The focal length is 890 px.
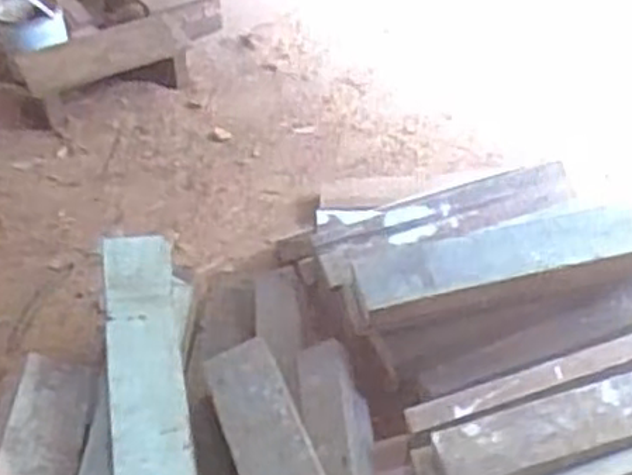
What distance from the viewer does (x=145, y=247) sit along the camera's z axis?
59.10 inches

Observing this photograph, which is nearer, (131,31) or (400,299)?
(400,299)

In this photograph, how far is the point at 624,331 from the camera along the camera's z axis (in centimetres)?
142.5

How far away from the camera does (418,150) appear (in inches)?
80.36

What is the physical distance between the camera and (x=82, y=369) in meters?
1.45

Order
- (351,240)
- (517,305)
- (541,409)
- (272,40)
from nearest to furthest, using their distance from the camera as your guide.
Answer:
(541,409)
(517,305)
(351,240)
(272,40)

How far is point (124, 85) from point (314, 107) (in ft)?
1.54

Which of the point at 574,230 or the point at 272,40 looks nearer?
the point at 574,230

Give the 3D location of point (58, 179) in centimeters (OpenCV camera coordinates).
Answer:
(-57.6, -12.9, 202.1)

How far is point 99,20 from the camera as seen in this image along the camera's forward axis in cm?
236.2

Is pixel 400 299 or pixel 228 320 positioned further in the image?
pixel 228 320

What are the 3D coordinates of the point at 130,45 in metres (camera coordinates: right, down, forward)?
(-0.432, -0.446, 2.104)

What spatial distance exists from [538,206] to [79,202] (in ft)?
3.28

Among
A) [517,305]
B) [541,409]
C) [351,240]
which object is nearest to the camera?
[541,409]

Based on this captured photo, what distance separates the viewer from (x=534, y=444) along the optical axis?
4.156 ft

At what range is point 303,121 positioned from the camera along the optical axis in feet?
6.63

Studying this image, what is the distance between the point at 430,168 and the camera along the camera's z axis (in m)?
1.98

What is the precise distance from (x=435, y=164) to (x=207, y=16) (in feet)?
2.28

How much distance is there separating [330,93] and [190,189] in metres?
0.45

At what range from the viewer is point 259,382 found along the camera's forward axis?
1.38 metres

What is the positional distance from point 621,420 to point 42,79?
151.5 centimetres

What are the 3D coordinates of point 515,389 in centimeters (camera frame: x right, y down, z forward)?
(31.3, 23.8, 137.2)

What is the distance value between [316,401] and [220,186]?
64.8 centimetres
